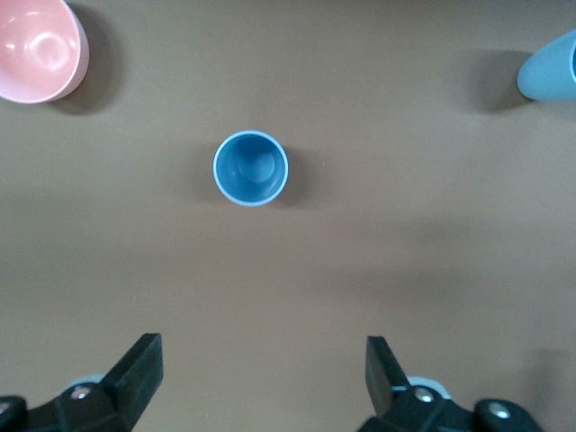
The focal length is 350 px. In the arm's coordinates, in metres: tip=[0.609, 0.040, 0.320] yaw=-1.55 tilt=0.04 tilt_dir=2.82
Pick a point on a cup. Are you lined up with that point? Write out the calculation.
Cup: at (250, 161)
Spot straight below the gripper: (283, 223)
Error right in the image ≈ -0.043 m
Error up in the image ≈ 0.086 m
Image right, in the arm's axes = (cos(yaw), sin(yaw)) = (cos(-1.55), sin(-1.55)) = (0.021, -1.000)
Image up, in the arm's axes = (-sin(yaw), cos(yaw)) = (1.000, 0.021)
Move = error right * image right + error up * image up = -0.043 * (0.021, -1.000) + 0.086 * (1.000, 0.021) = (0.085, 0.045) m
Target = tip + move = (0.609, 0.040) + (0.085, 0.045) = (0.694, 0.085) m
Distance to move = sqrt(0.085^2 + 0.045^2) = 0.096 m
Lined up (within 0.02 m)? 0.096 >= 0.02, so no
